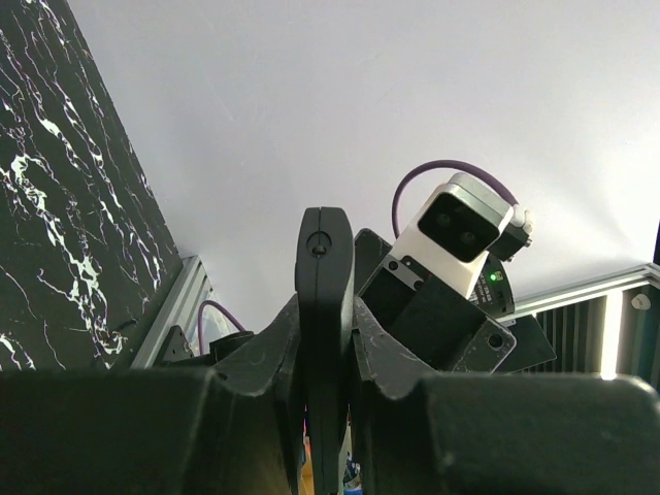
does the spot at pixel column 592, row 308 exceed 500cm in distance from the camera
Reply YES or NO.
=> NO
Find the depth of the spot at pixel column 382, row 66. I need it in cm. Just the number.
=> 65.5
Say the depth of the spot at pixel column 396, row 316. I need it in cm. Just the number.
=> 24.9
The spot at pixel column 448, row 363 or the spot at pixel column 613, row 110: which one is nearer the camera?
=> spot at pixel column 448, row 363
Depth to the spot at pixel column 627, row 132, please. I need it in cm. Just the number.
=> 73.2
